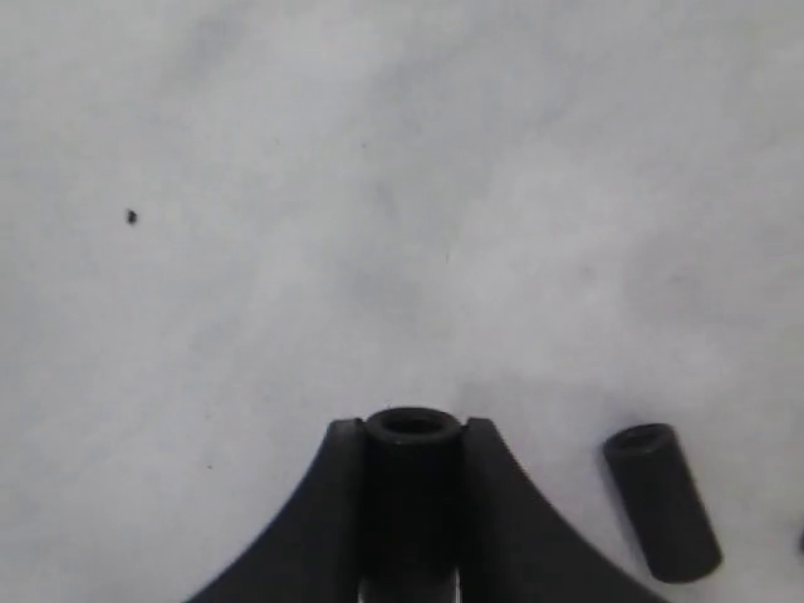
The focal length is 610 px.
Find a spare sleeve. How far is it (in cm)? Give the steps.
Position in the image: (661, 500)
Opposite edges: (628, 517), (698, 490)
Apparent span = √((698 − 628)² + (517 − 490)²) = 75 px
Actual span ≈ 1.6 cm
Depth = focal length × actual span ÷ apparent span = 610 × 1.6 ÷ 75 = 13.0 cm
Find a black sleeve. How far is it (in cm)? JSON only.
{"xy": [412, 503], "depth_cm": 10.0}
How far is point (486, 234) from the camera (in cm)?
13.7
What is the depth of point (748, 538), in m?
0.144
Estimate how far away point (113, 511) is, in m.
0.162
